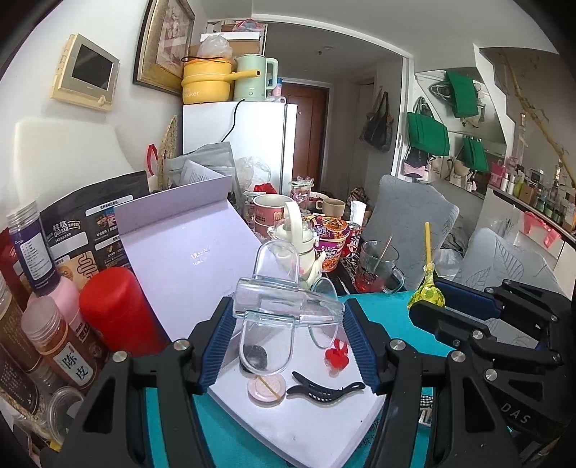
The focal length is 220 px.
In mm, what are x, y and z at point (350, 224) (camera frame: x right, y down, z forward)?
(179, -53, 602)

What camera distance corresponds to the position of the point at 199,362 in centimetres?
6.8

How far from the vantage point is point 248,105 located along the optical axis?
79.9 cm

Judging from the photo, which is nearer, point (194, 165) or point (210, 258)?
point (210, 258)

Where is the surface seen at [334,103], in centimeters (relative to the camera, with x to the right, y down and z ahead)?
(79.6, -230.5, 306.0)

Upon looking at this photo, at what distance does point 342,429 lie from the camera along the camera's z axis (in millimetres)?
210

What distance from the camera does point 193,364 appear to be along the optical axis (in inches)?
2.67

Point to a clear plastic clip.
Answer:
[284, 306]

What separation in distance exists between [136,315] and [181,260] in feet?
0.364

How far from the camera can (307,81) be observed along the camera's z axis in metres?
2.946

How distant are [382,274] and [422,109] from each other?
6.102ft

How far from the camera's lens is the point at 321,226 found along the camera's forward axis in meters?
0.539

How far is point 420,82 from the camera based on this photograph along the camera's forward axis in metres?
1.318

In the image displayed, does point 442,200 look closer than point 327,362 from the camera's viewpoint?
No

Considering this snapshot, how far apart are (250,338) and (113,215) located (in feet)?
1.024

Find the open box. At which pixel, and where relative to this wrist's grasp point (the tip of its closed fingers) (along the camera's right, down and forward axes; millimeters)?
[324,425], offset (51, 207, 87)

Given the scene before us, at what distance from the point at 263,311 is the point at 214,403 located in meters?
0.248

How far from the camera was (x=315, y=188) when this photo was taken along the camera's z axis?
157.91 inches

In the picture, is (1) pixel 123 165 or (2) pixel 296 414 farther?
(1) pixel 123 165
